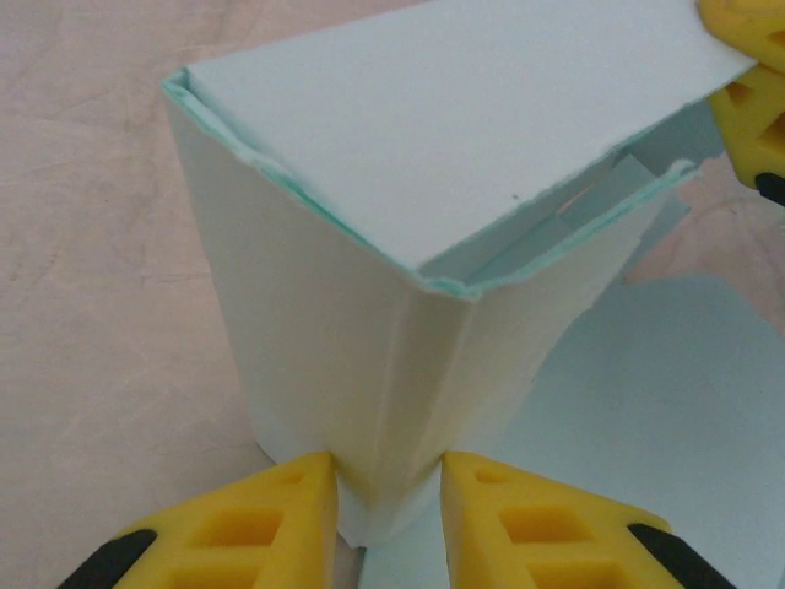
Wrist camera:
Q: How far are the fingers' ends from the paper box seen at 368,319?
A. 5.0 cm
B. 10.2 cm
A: A.
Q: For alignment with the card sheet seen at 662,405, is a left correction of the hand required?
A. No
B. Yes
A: A.
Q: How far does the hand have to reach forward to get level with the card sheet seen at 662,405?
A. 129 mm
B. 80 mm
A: B.
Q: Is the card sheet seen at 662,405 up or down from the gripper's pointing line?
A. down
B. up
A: A.
